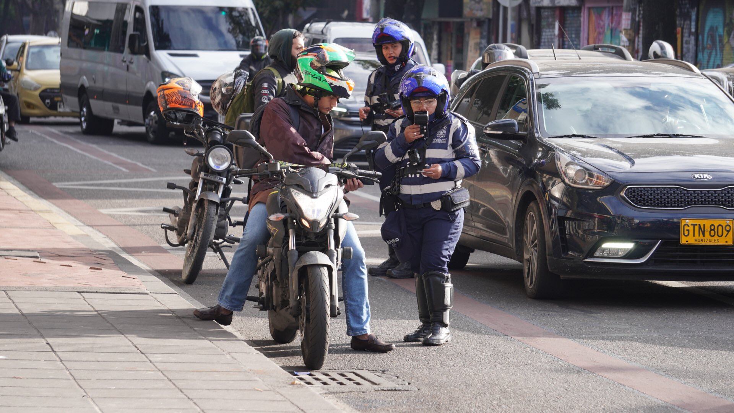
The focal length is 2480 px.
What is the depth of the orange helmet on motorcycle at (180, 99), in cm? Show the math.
Edge pixels: (156, 90), (201, 90)
Physical size ≈ 33.1 cm
Size in the image = 201 - 156 = 45 px
Depth = focal length × physical size / size in the image = 2480 × 33.1 / 45 = 1824.2 cm
